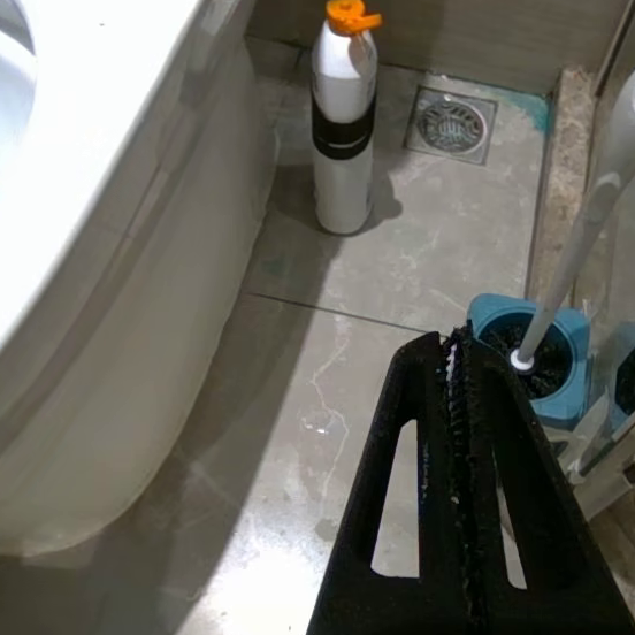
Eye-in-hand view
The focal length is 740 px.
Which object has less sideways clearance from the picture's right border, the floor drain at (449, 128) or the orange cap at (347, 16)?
the floor drain
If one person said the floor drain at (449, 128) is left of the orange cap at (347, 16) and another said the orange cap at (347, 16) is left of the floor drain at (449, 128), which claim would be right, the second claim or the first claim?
the second claim
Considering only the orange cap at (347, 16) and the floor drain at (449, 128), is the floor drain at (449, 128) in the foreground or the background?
the background
